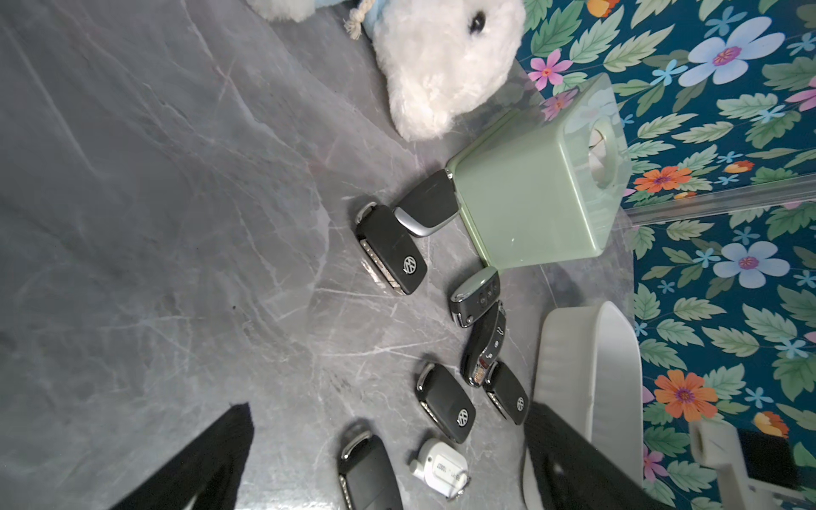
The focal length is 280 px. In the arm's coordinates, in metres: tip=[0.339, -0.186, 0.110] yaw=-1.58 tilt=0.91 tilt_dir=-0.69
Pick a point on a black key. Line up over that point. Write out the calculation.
Black key: pixel (368, 472)
Going straight down, the gripper lands at: (292, 373)
Offset right in the picture ~ 0.047 m
Offset up in the picture ~ -0.059 m
Picture right, in the arm's axes = (cos(yaw), sin(yaw)) = (cos(-1.58), sin(-1.58)) = (-0.009, -1.000)
Picture up, in the arm's axes = (-sin(yaw), cos(yaw)) = (1.000, -0.009)
Move = offset right * picture right + offset up * picture up = 0.047 * (-0.009, -1.000) + (-0.059) * (1.000, -0.009) = (-0.059, -0.046) m
Target = tip + move = (0.339, -0.186) + (-0.059, -0.046) = (0.280, -0.232) m
Distance to move = sqrt((-0.059)**2 + (-0.046)**2) = 0.075 m
Lined up before the move (within 0.02 m)? 0.075 >= 0.02, so no
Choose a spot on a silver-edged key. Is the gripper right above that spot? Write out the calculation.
Silver-edged key: pixel (426, 202)
Going straight down, the gripper lands at: (292, 373)
Offset right in the picture ~ 0.094 m
Offset up in the picture ~ 0.116 m
Picture right, in the arm's axes = (cos(yaw), sin(yaw)) = (cos(-1.58), sin(-1.58)) = (-0.009, -1.000)
Picture up, in the arm's axes = (-sin(yaw), cos(yaw)) = (1.000, -0.009)
Move = offset right * picture right + offset up * picture up = 0.094 * (-0.009, -1.000) + 0.116 * (1.000, -0.009) = (0.115, -0.095) m
Target = tip + move = (0.339, -0.186) + (0.115, -0.095) = (0.454, -0.281) m
Distance to move = sqrt(0.115**2 + (-0.095)**2) = 0.149 m
Lined up (within 0.02 m)? 0.149 >= 0.02, so no
